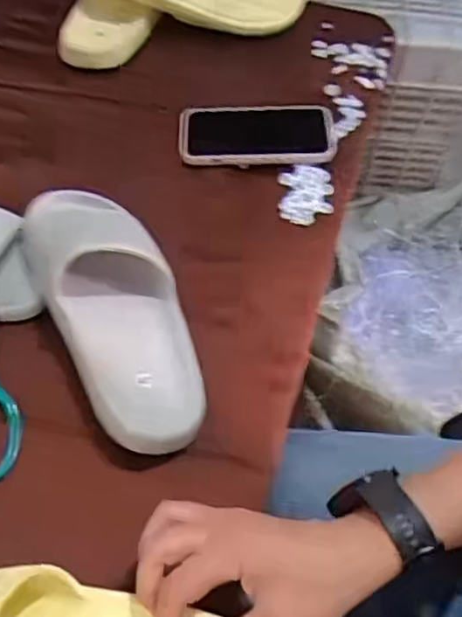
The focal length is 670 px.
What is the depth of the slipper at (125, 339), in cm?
54.1
